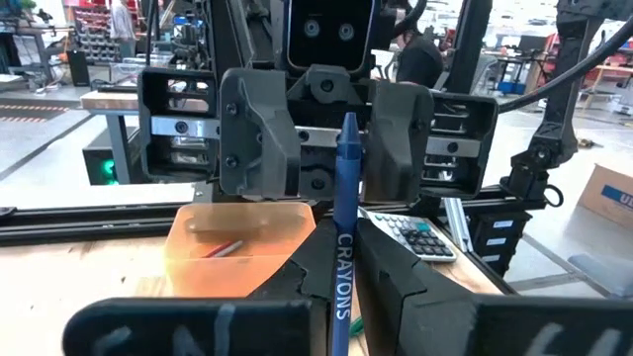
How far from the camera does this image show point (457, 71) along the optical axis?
19.20 inches

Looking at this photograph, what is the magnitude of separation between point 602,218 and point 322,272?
340.7 centimetres

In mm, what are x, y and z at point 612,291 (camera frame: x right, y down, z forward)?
(1634, 614, 1762)

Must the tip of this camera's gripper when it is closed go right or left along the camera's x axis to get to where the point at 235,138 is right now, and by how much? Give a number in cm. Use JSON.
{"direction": "left", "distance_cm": 4.7}

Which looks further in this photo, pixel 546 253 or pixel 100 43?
pixel 100 43

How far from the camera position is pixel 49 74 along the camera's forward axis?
4466mm

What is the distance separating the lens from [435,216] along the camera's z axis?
0.601m

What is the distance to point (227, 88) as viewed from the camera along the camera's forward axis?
0.138 meters

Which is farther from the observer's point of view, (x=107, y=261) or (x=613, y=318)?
(x=107, y=261)

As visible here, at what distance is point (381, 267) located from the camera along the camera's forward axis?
0.071m

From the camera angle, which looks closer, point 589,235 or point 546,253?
point 546,253

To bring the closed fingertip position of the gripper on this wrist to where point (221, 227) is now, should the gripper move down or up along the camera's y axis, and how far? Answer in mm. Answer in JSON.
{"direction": "down", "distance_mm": 53}

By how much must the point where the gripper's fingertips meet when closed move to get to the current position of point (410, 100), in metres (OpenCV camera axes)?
(0.035, -0.059, 0.048)

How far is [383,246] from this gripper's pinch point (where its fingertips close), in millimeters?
28

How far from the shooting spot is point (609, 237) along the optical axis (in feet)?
7.481

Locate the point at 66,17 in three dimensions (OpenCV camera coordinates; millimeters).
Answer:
(-3459, -2245, 4355)

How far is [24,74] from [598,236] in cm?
673.1

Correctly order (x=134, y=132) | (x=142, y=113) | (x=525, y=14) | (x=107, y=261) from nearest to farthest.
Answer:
1. (x=142, y=113)
2. (x=107, y=261)
3. (x=134, y=132)
4. (x=525, y=14)

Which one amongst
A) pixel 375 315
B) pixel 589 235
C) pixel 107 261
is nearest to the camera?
pixel 375 315

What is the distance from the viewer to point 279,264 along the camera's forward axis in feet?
1.259

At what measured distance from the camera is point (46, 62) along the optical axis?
14.493ft

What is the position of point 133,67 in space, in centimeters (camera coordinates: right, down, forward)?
(-100.1, -61.0, 171.4)

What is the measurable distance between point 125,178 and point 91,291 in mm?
1311

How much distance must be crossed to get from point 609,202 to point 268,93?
3.364m

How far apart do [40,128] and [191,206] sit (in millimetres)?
3909

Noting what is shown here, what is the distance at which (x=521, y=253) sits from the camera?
6.642 feet

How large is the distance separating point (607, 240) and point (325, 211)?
2.669 metres
